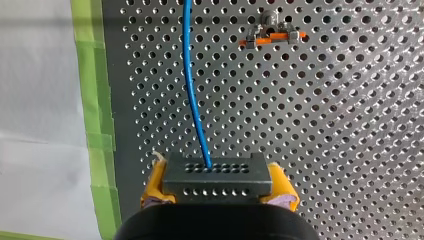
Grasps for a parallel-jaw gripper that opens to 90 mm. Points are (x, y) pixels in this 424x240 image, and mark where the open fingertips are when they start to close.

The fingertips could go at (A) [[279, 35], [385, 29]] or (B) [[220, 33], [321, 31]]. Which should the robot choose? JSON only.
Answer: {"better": "B", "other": "finger_hits_object"}

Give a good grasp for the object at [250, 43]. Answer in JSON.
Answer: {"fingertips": [[268, 10], [269, 57]]}

